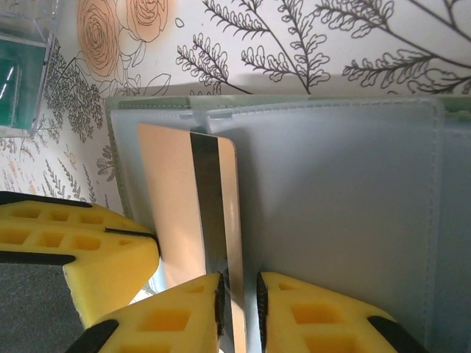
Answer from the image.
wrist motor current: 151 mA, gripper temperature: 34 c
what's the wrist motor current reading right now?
151 mA
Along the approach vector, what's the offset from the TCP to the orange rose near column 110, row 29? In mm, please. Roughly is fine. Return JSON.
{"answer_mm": 71}
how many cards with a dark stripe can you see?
there is one card with a dark stripe.
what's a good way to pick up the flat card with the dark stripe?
grip it gently by its edges
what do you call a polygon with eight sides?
an octagon
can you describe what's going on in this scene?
yellow gripper fingers are close to a flat card with a dark stripe, which is at a clear plastic sleeve. underneath is a white surface printed with leafy sprigs and flowers. part of a clear and teal object shows in the upper left corner.
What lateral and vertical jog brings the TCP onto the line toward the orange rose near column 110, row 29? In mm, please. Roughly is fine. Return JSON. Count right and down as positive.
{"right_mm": -56, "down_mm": -77}
